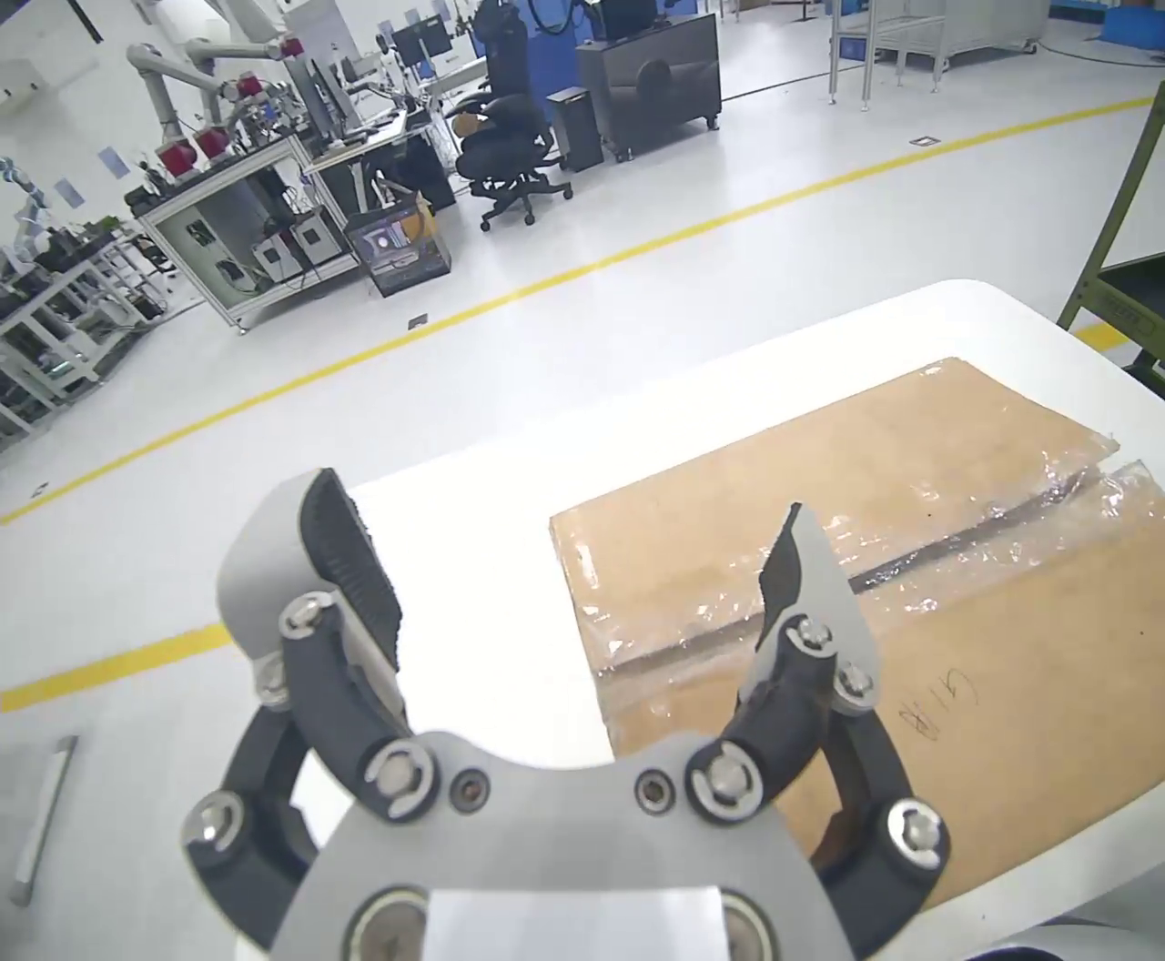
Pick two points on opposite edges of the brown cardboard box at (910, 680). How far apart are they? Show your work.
Actual span ≈ 25.1 cm
Edges: (805, 415), (989, 878)
Apparent span = √((989 − 805)² + (878 − 415)²) = 498 px
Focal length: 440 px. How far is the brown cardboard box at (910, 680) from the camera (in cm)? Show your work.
Depth = focal length × actual span ÷ apparent span = 440 × 25.1 ÷ 498 = 22.2 cm
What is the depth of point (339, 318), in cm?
265.6
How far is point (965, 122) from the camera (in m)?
2.15
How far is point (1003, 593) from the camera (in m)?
0.20
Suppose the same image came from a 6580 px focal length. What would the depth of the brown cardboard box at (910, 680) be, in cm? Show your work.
Depth = focal length × actual span ÷ apparent span = 6580 × 25.1 ÷ 498 = 331.6 cm
